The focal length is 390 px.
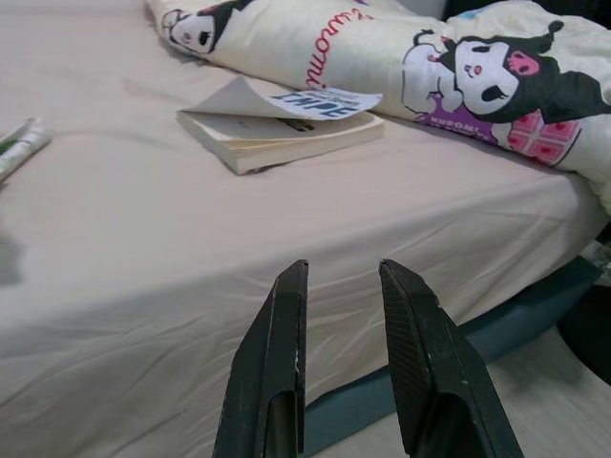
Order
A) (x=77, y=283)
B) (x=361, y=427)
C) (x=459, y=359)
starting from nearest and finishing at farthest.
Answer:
1. (x=459, y=359)
2. (x=77, y=283)
3. (x=361, y=427)

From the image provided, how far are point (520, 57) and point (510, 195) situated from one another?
166 mm

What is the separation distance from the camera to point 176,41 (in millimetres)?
600

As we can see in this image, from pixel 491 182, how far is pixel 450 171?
0.04 m

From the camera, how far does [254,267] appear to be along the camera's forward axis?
0.29 m

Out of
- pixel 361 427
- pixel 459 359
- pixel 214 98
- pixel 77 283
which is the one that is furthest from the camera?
pixel 361 427

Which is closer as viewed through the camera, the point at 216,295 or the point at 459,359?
the point at 459,359

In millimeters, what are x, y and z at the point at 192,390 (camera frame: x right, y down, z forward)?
(-89, 129, 302)

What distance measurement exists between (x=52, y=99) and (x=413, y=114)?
43.5 centimetres

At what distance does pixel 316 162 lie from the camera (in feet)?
1.32

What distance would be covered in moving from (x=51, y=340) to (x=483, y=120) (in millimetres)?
460

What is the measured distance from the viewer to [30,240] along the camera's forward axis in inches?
10.51

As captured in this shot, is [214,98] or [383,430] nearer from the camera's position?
[214,98]

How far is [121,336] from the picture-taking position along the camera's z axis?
252 mm

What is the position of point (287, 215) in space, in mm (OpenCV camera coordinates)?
(-16, -9, 331)

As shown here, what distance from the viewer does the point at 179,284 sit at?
26.7cm

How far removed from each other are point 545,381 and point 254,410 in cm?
91.9

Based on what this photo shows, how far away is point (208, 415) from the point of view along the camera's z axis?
326mm

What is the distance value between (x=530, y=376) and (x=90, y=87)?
928 millimetres

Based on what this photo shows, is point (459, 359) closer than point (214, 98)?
Yes

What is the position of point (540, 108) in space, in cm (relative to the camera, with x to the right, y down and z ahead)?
(25.5, -12.8, 42.2)

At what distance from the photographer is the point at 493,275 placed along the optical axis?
456mm

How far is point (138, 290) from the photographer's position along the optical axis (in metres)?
0.26
